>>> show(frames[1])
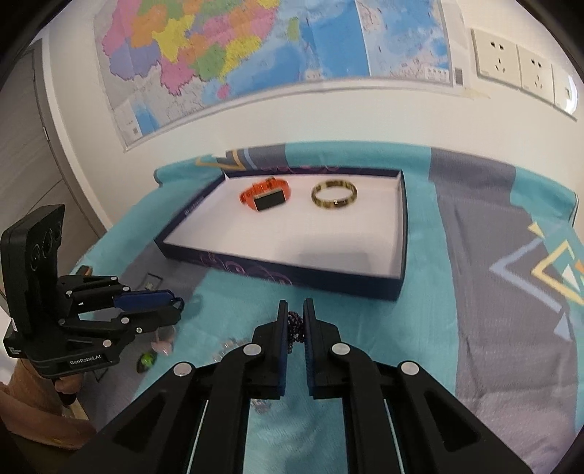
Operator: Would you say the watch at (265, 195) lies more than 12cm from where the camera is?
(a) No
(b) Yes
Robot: b
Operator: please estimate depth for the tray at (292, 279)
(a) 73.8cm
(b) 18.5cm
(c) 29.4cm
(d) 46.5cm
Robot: b
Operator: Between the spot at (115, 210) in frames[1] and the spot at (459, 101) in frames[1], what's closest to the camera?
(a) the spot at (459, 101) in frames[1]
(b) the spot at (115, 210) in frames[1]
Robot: a
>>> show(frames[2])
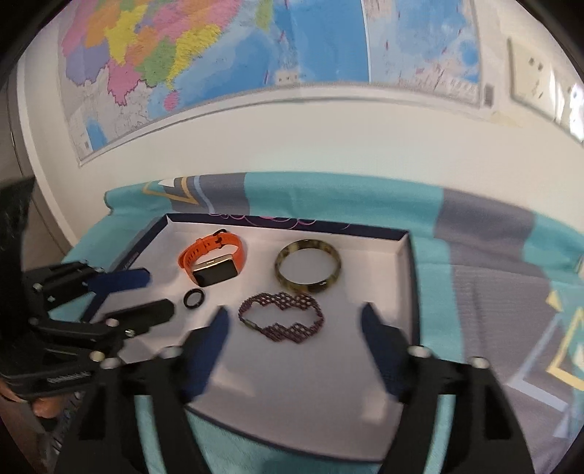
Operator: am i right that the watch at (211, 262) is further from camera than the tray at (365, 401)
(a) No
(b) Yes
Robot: b
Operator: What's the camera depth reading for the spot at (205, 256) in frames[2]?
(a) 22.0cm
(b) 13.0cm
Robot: a
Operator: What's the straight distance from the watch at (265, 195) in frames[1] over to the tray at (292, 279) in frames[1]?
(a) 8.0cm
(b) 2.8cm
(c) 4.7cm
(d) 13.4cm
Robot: d
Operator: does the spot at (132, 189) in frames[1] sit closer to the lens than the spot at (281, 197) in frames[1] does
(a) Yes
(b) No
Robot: b
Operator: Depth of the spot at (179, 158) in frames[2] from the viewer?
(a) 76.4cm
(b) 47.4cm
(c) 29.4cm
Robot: c
